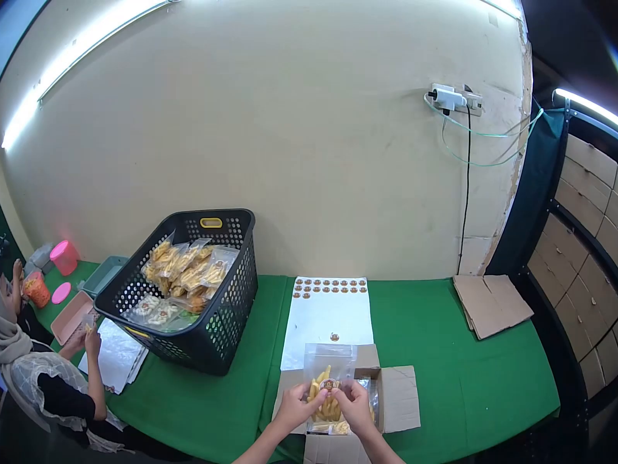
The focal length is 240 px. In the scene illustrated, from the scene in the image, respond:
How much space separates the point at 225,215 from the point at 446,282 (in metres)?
1.051

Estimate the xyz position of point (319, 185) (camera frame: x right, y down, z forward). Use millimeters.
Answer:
(39, -164, 819)

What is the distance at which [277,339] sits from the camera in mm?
777

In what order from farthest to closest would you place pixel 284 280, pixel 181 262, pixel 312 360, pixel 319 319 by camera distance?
pixel 284 280 > pixel 319 319 > pixel 181 262 > pixel 312 360

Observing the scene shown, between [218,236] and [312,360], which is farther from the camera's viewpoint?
[218,236]

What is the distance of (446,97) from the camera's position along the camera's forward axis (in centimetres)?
53.5

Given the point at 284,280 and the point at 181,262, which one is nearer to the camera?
the point at 181,262

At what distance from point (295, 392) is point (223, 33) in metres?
1.041

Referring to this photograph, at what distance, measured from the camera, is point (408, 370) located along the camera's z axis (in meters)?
0.554

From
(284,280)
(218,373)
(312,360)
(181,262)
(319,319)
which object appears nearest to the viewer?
(312,360)

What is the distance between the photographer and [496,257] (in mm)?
903

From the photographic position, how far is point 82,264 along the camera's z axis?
111.8cm

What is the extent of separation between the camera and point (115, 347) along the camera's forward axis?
65.3 centimetres

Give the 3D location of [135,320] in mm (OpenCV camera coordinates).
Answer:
(-580, 299, 596)

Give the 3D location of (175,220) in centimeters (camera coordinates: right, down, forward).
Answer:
(-55.0, -5.0, 86.9)

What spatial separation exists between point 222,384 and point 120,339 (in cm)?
55.7

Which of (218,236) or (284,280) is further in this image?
(284,280)

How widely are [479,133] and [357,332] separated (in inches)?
32.76

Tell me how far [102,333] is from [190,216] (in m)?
0.726

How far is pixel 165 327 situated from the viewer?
587mm

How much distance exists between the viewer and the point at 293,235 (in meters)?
0.940

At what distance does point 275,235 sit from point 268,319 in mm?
334

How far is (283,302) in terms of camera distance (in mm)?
931
